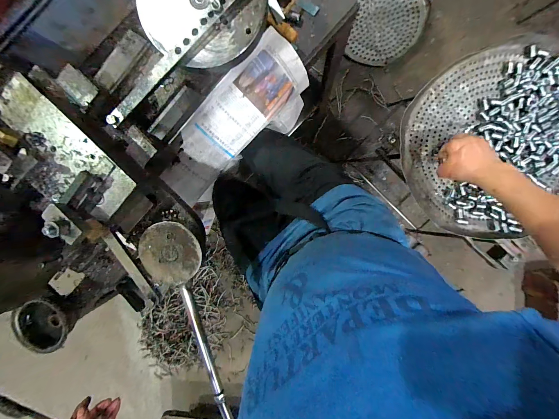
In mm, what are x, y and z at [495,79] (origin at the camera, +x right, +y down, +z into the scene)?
(438, -263, 505)

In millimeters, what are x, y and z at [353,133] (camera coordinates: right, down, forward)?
(354, -365, 1196)

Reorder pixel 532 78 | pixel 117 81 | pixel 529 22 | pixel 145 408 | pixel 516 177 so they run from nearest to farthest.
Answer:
pixel 516 177 < pixel 117 81 < pixel 532 78 < pixel 529 22 < pixel 145 408

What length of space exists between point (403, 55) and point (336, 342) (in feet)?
4.261

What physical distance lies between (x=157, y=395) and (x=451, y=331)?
71.88 inches

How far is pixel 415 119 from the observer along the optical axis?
20.76 inches

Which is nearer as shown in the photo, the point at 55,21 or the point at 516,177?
the point at 516,177

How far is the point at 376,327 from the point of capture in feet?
0.699

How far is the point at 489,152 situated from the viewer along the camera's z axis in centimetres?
41.2

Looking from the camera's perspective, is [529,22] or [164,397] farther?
[164,397]

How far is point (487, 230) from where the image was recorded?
542mm

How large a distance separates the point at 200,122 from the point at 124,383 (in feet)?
5.394

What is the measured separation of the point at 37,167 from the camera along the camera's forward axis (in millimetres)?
347

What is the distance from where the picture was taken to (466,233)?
0.561m

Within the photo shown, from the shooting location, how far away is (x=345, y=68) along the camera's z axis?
113.0 centimetres

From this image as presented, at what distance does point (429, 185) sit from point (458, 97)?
0.621ft

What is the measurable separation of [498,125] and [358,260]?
0.458 metres

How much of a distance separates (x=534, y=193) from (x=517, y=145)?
252 mm

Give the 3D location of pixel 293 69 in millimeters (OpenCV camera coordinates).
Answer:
(27, -269, 478)

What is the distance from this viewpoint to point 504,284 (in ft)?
3.893

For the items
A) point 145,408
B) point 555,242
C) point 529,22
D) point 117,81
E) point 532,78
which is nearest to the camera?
point 555,242

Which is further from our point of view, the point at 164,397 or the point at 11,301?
the point at 164,397

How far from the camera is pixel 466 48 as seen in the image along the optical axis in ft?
3.564
